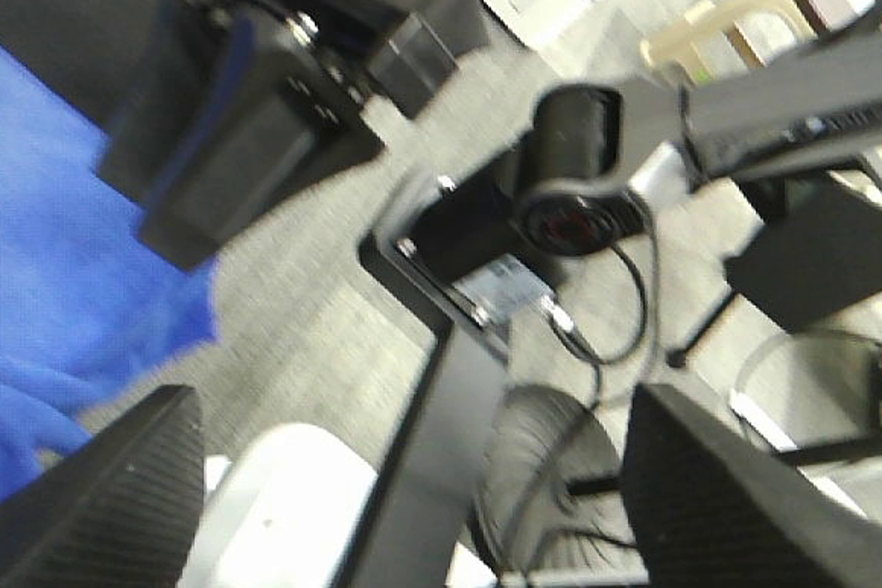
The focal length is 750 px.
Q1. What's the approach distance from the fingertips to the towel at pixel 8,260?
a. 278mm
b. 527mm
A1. a. 278mm

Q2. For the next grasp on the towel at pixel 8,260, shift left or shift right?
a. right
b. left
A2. b. left

